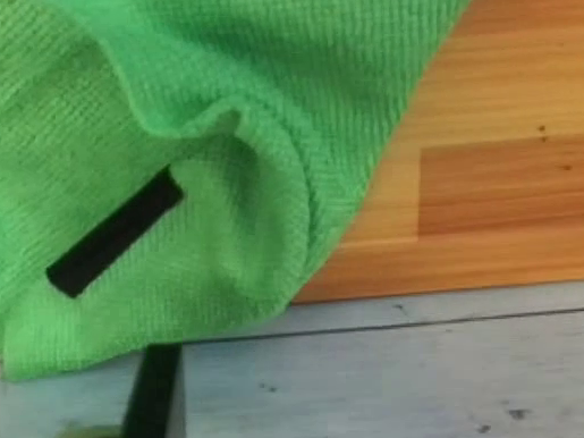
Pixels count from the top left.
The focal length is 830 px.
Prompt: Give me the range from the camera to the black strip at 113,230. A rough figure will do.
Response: ~22 cm.

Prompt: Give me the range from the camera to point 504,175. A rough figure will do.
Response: ~25 cm.

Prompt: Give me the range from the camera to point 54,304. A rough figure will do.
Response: ~24 cm.

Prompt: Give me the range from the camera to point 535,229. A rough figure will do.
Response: ~26 cm.

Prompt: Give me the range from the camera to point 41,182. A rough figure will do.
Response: ~23 cm.

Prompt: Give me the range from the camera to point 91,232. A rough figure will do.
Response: ~23 cm.

